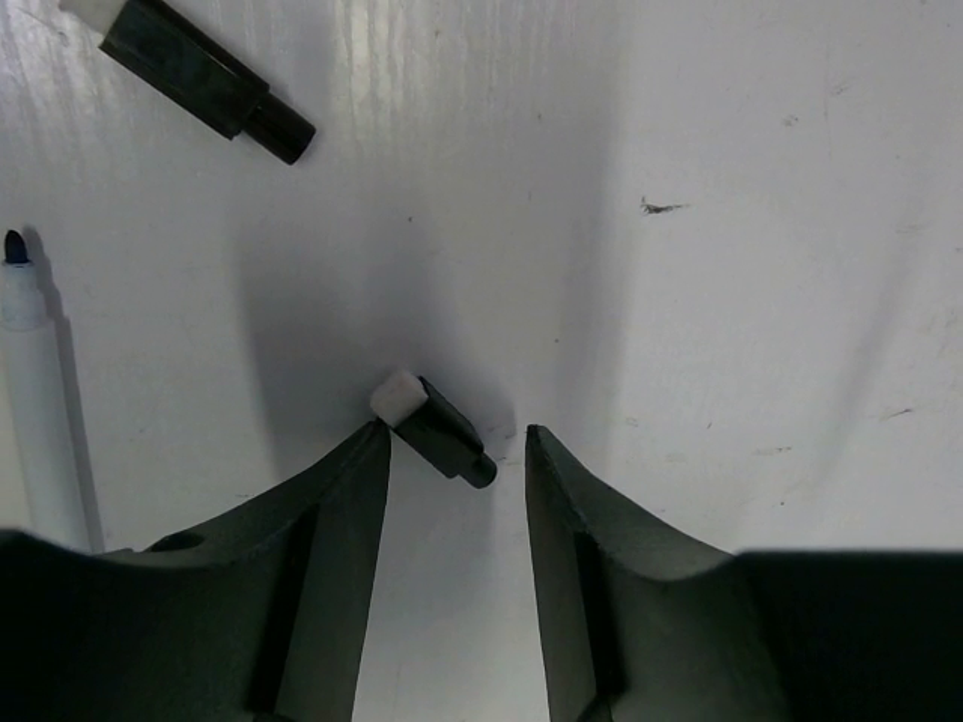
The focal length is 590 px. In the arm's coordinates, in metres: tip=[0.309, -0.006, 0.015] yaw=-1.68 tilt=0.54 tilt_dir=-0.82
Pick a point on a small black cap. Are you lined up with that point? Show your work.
Small black cap: at (276, 124)
Going straight down, the gripper lands at: (455, 434)
Offset right in the picture ≈ -0.033 m
Offset up in the picture ≈ 0.075 m
Picture right, in the arm's axes = (cos(yaw), sin(yaw)) = (cos(-1.68), sin(-1.68)) = (-0.109, -0.994)
Picture up, in the arm's axes = (-sin(yaw), cos(yaw)) = (0.994, -0.109)
Move = offset right × picture right + offset up × picture up = -0.033 × (-0.109, -0.994) + 0.075 × (0.994, -0.109) = (0.078, 0.025) m
Target = tip + move = (0.309, -0.006) + (0.078, 0.025) = (0.387, 0.019) m
Length of the move = √(0.078² + 0.025²) = 0.082 m
Lined up (within 0.02 m)? 0.082 ≥ 0.02, so no
